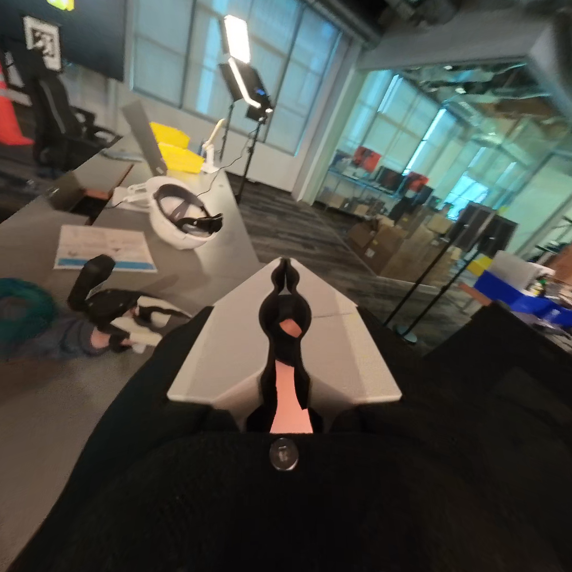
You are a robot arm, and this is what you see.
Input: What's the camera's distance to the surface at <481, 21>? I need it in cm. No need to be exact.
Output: 247 cm
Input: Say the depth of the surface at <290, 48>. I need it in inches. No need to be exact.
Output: 162 in
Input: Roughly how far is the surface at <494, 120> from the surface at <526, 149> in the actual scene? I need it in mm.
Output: 941 mm
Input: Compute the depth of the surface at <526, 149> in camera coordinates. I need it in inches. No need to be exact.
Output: 148 in
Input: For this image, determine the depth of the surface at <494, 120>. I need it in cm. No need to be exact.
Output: 427 cm
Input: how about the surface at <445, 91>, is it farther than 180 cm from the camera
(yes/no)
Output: yes
